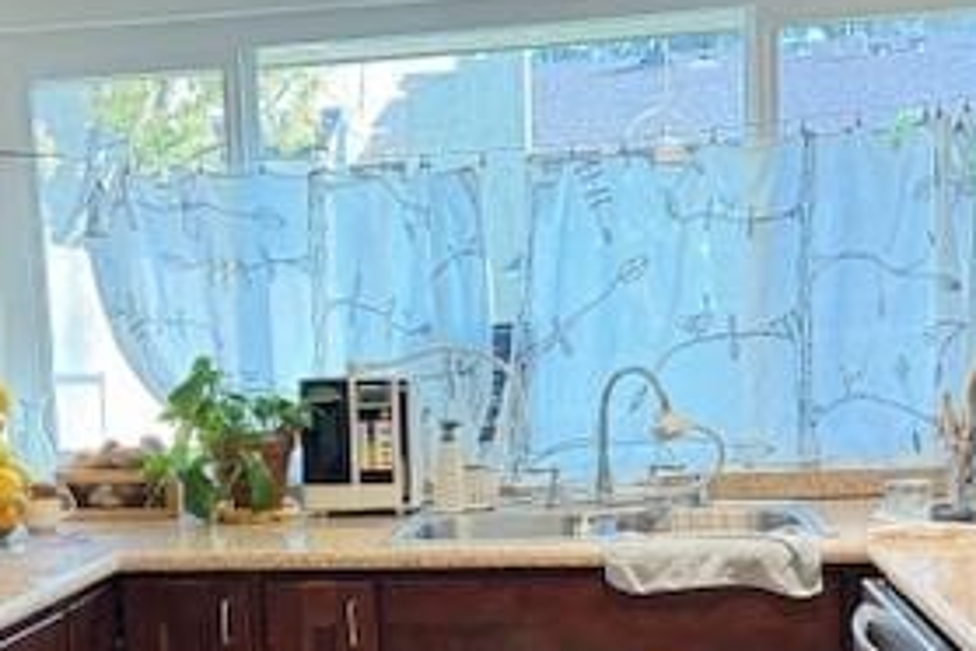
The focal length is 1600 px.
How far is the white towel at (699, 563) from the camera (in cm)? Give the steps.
Endpoints: (602, 561), (822, 567)
Physical size: about 38.2 cm
Size in pixels = sqrt((822 - 602)^2 + (567 - 561)^2) = 220 px
Depth = focal length * physical size / size in pixels = 1600 * 38.2 / 220 = 277.8 cm
